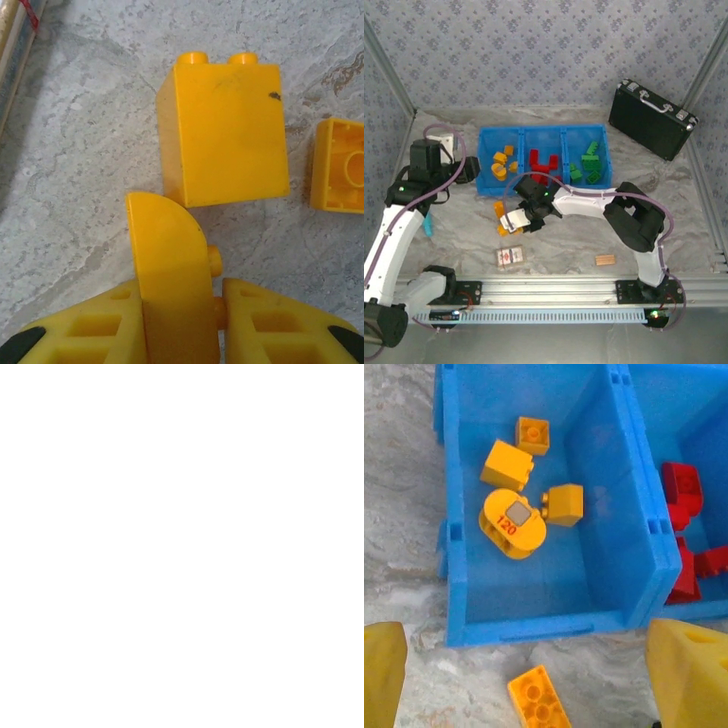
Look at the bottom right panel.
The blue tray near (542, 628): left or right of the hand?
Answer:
Right, as far as I can tell.
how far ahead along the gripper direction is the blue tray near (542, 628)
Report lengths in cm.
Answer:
I'd say 14.3cm.
